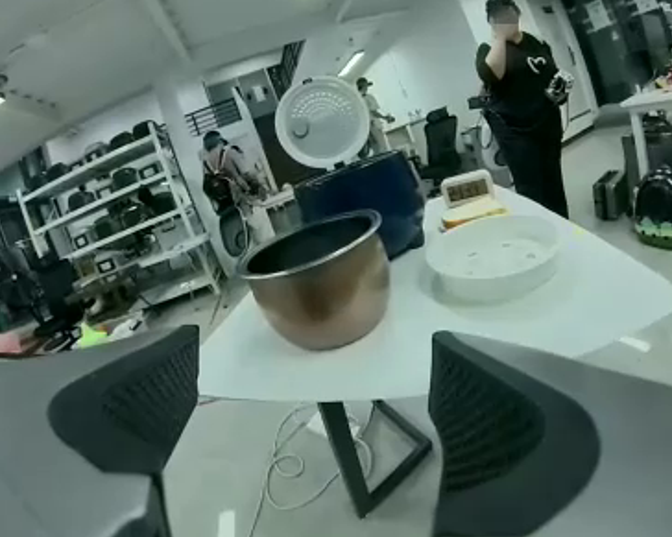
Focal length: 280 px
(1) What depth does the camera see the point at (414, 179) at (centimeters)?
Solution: 56.5
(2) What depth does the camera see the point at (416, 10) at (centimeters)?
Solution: 272.8
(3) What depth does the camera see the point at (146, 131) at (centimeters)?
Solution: 233.1
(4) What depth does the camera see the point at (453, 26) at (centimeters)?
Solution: 248.1
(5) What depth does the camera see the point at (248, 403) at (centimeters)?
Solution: 139.3
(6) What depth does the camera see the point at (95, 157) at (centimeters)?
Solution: 230.6
